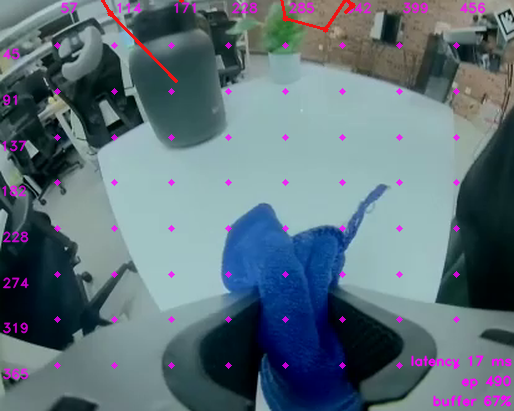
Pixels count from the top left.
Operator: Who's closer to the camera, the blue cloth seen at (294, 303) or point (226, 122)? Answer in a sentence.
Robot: Of the blue cloth seen at (294, 303) and point (226, 122), nearest the camera position is the blue cloth seen at (294, 303).
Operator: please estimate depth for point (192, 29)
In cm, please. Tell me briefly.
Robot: In camera coordinates, point (192, 29) has a depth of 20.2 centimetres.
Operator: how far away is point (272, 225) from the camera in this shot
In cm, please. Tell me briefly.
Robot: The distance between the lens and point (272, 225) is 11.3 centimetres.
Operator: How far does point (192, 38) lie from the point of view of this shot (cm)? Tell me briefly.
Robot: Point (192, 38) has a depth from the camera of 20.2 centimetres.
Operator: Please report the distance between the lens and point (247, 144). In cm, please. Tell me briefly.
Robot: The distance between the lens and point (247, 144) is 29.7 centimetres.
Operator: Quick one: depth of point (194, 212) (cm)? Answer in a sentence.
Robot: Judging by eye, point (194, 212) is 22.4 centimetres from the camera.
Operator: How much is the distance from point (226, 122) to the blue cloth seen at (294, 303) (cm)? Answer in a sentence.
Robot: The segment joining point (226, 122) and the blue cloth seen at (294, 303) has a length of 35.5 centimetres.
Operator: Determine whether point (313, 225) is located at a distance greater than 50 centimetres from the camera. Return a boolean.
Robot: false
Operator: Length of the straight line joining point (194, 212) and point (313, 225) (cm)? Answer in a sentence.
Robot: Point (313, 225) lies at a distance from point (194, 212) of about 13.8 centimetres.
